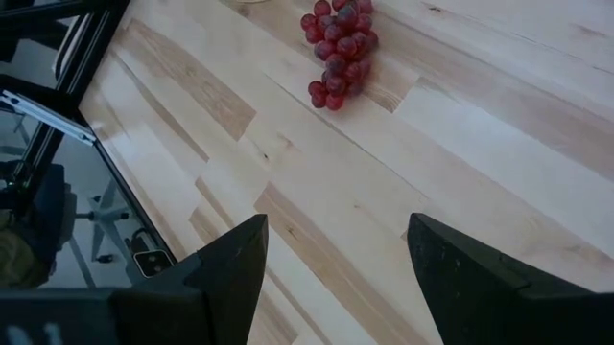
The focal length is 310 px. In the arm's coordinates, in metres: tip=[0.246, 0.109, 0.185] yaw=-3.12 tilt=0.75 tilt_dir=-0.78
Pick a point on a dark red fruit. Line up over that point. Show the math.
Dark red fruit: pixel (324, 48)
Going straight down, the gripper lands at: (446, 225)
Error right in the picture: about -0.088 m
Error up in the picture: about 0.166 m
Picture right, in the arm's axes = (cos(yaw), sin(yaw)) = (cos(-3.12), sin(-3.12)) = (-1.000, -0.022)
Picture up, in the arm's axes = (-sin(yaw), cos(yaw)) = (0.022, -1.000)
Move = error right * picture right + error up * picture up = -0.088 * (-1.000, -0.022) + 0.166 * (0.022, -1.000) = (0.092, -0.164) m
Goal = tip + move = (0.246, 0.109) + (0.092, -0.164) = (0.338, -0.055) m
Length of the move = sqrt(0.092^2 + (-0.164)^2) = 0.188 m
Lined up already (within 0.02 m)? 0.188 >= 0.02, so no
